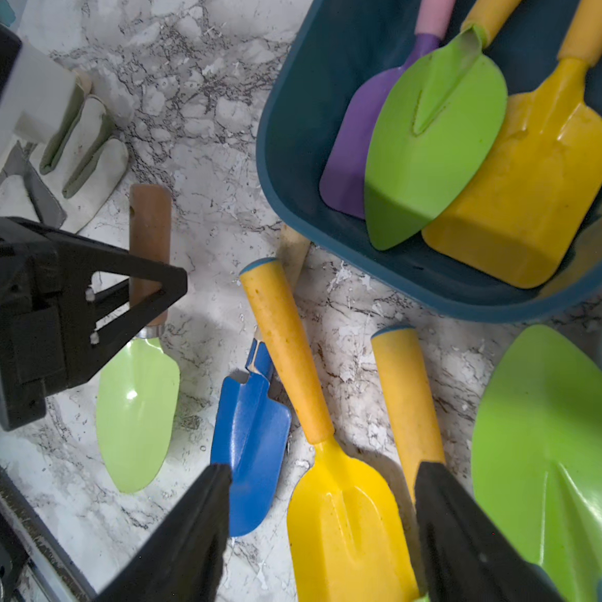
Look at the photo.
**Question:** How far forward along the gripper's pointing direction does the big green blade at pixel [568, 488] sit relative to the gripper's fingertips? Measure in centimetres. Round it.
**Answer:** The big green blade at pixel [568, 488]: 4 cm.

**Question:** If I'm the end effector, what's the offset to the yellow shovel at pixel [510, 223] from my fingertips? Measure in centimetres. Round it.
**Answer:** It's 10 cm right, 4 cm up and 11 cm forward.

**Question:** I need to point straight at the big green blade at pixel [568, 488]. How much left/right, how much up/down? Measure in centimetres. Round it.
**Answer:** Approximately 11 cm right and 5 cm down.

